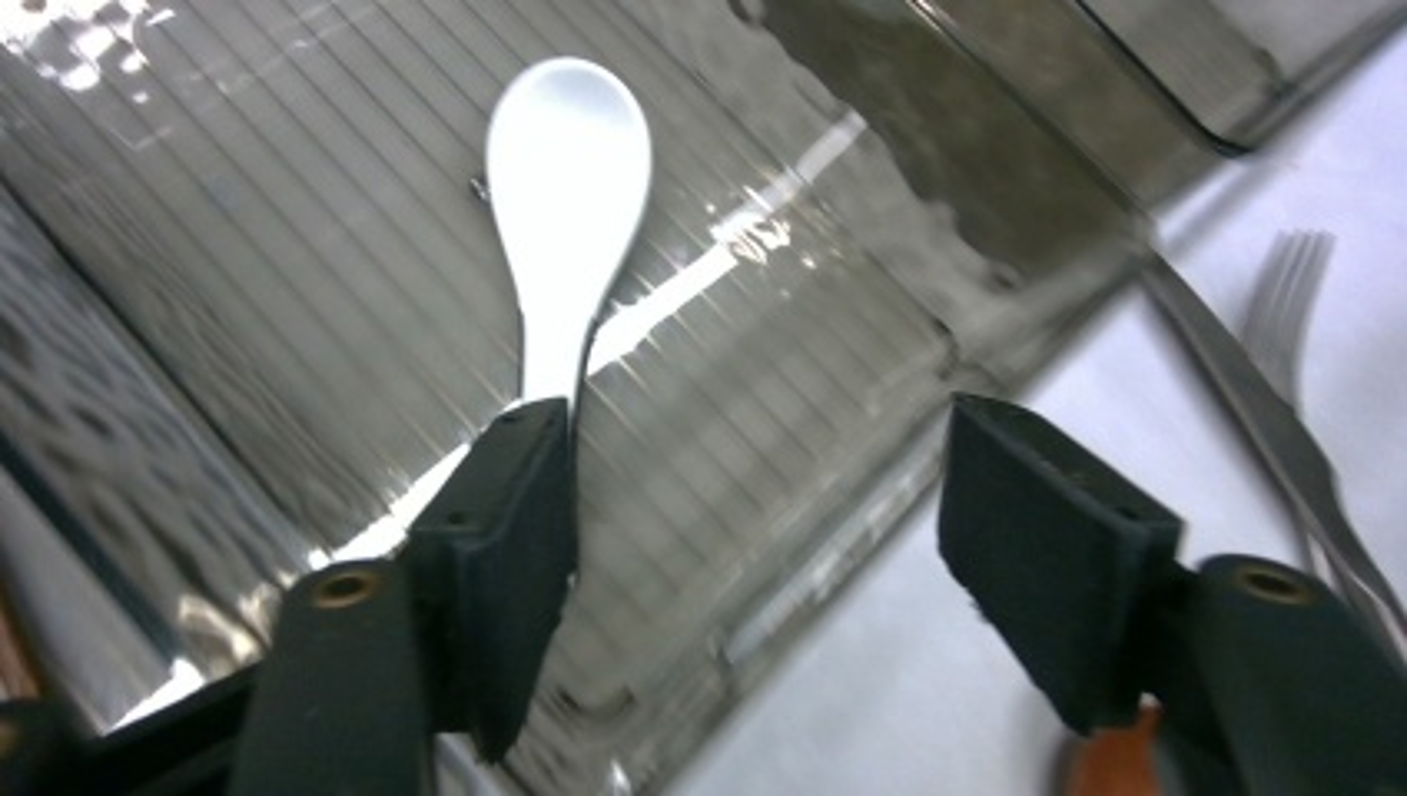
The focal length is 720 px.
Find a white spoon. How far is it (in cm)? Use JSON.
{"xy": [569, 134], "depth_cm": 18.8}
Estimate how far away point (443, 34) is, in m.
0.215
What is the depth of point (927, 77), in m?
0.227
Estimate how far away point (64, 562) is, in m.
0.167
